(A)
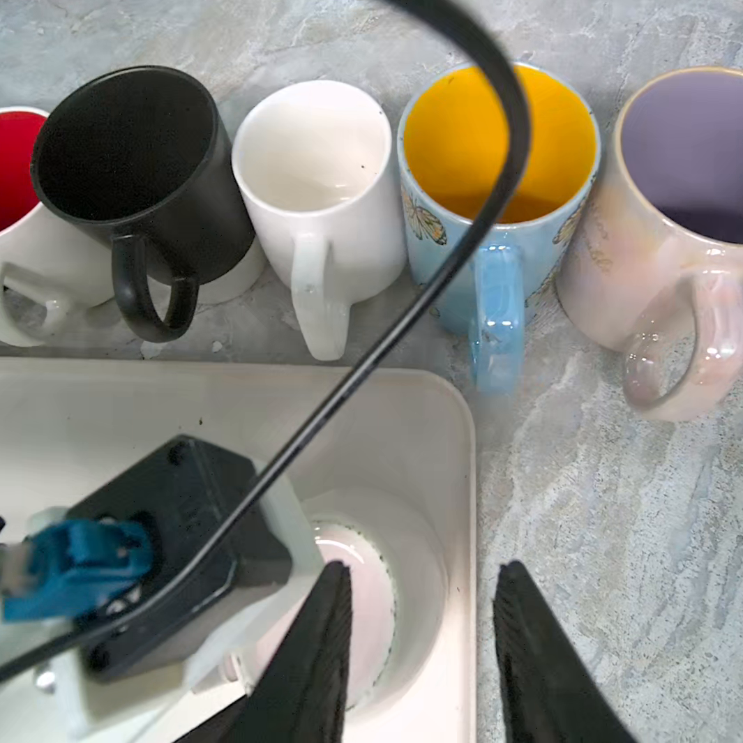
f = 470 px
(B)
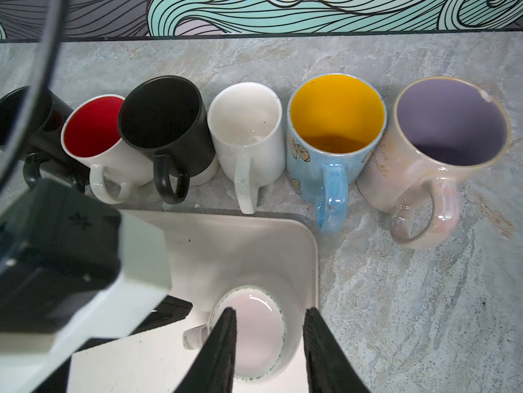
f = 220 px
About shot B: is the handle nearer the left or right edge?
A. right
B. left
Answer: A.
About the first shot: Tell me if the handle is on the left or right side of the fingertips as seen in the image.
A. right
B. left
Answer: A.
